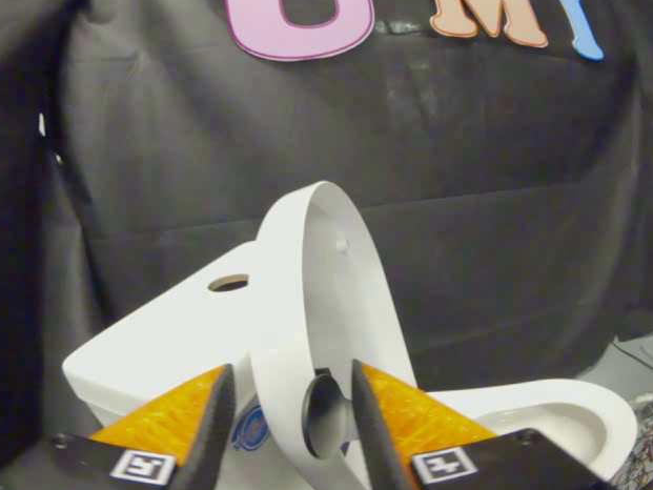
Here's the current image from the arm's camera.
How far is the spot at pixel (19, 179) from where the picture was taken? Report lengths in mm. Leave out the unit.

379

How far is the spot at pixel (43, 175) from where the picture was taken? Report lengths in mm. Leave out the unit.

448

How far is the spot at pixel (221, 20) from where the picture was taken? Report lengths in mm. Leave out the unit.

489

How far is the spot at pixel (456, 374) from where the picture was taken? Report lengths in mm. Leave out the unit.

770

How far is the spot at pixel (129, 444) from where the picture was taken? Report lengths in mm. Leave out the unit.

74

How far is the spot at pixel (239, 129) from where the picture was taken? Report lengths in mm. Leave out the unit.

559

